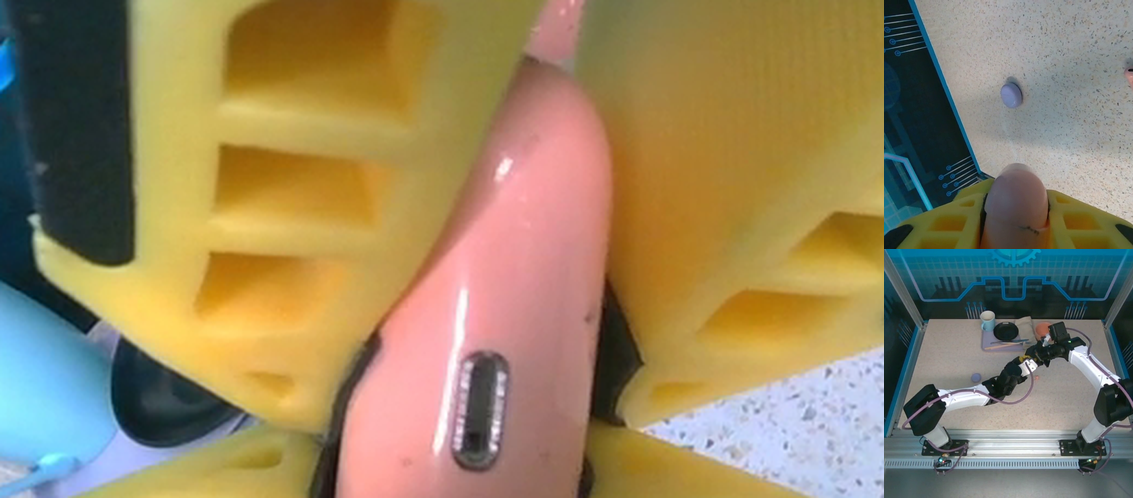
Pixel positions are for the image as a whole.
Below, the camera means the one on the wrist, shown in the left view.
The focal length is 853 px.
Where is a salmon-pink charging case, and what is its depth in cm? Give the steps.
Position in the image: (472, 373)
Edge pixels: (372, 358), (590, 382)
Span in the image = sqrt((590 - 372)**2 + (382 - 358)**2) = 219 px
Physical span ~ 1.7 cm
Distance from the camera = focal length * physical span / span in the image = 853 * 1.7 / 219 = 6.6 cm
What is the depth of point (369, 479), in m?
0.064
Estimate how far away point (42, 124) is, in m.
0.043
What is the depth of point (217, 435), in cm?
39.9
